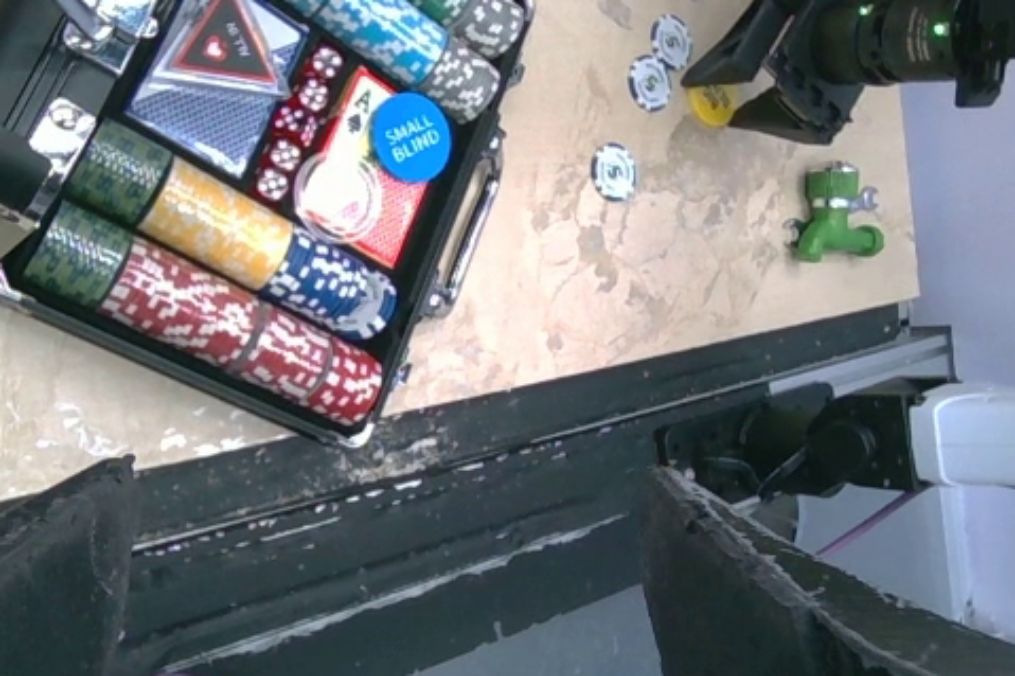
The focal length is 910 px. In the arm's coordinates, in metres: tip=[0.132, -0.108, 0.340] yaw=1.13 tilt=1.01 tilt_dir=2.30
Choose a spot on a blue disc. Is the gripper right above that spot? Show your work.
Blue disc: pixel (414, 140)
Where the gripper would land: (40, 413)
Error right in the picture ≈ 0.183 m
Error up in the picture ≈ 0.148 m
Picture right, in the arm's axes = (cos(yaw), sin(yaw)) = (cos(1.13), sin(1.13)) = (0.427, 0.904)
Picture up, in the arm's axes = (-sin(yaw), cos(yaw)) = (-0.904, 0.427)
Move = error right × picture right + error up × picture up = 0.183 × (0.427, 0.904) + 0.148 × (-0.904, 0.427) = (-0.056, 0.229) m
Target = tip + move = (0.132, -0.108) + (-0.056, 0.229) = (0.076, 0.121) m
Distance to move = √((-0.056)² + 0.229²) = 0.236 m
Lined up (within 0.02 m)? 0.236 ≥ 0.02, so no
